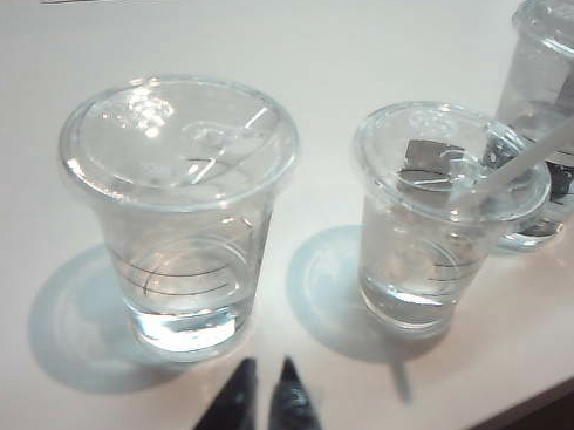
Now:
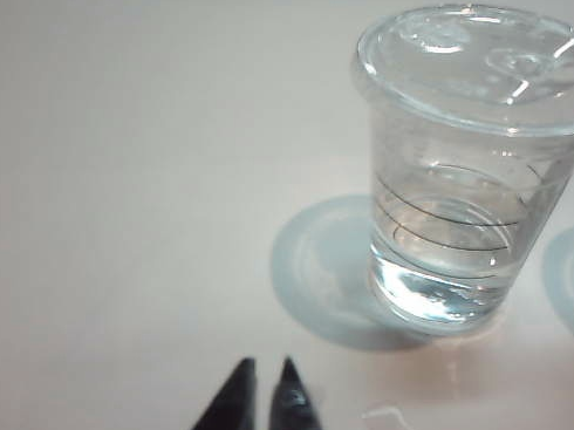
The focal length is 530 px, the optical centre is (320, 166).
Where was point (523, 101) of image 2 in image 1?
[206, 174]
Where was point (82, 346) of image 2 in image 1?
out of view
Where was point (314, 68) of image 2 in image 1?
[77, 106]
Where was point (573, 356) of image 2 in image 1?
[306, 352]
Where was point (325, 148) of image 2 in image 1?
hidden
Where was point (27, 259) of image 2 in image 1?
out of view
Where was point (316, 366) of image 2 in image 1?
[79, 420]
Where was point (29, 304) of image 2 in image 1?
out of view
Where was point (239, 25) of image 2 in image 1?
out of view
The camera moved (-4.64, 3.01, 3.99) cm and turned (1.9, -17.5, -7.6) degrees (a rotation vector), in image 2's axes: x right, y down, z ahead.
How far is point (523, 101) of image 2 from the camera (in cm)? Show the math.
Match in image 1: (206, 174)
Lens distortion: small
Corrected for the turn = (206, 174) rotated by (-1.9, 17.5, 7.6) degrees = (368, 187)
Shift in x = 368 - 523 = -155 px
Pixels from centre = 368 - 320 = 48 px
Depth = (focal length * move right - pixels from centre * move ahead) / shift = (530 * (-4.64) - 48 * 3.99) / (-155) = (-2459.2 - 191.52) / (-155) = -2650.72 / (-155) = 17.1 cm
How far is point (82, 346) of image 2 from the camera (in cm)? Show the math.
Match in image 1: out of view, so can't triangulate
Depth ~ 23.4 cm
